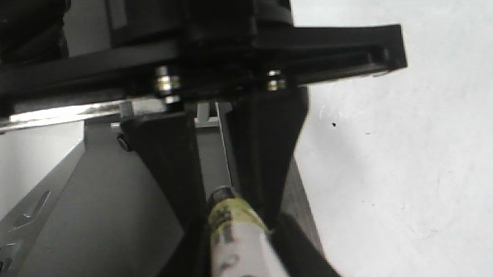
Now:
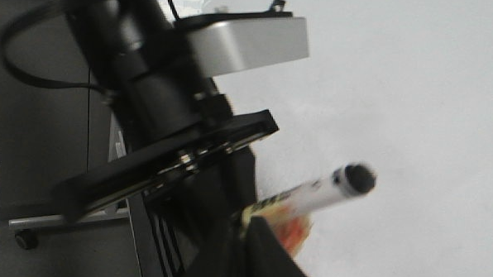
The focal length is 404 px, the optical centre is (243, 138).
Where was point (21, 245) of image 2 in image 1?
[123, 147]
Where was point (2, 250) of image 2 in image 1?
[106, 149]
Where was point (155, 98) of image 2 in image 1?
moved
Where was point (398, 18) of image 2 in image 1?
out of view
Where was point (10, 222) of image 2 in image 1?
[112, 125]
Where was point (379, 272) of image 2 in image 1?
out of view
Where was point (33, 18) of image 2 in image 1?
moved
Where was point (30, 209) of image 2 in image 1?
hidden
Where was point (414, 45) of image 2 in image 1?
out of view
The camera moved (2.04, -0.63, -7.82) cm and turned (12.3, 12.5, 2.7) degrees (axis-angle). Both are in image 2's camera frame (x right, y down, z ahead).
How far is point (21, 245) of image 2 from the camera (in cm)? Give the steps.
In image 1: (123, 147)
Lens distortion: small
Without the rotation = (123, 147) rotated by (-12.3, -12.5, -2.7) degrees = (15, 250)
Shift in x = 15 - 21 = -6 px, too small to triangulate
Depth by eye ≈ 125.8 cm
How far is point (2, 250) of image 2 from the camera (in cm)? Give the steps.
In image 1: (106, 149)
Lens distortion: small
Without the rotation = (106, 149) rotated by (-12.3, -12.5, -2.7) degrees = (-6, 254)
Shift in x = -6 - 2 = -8 px, too small to triangulate
Depth by eye ≈ 126.4 cm
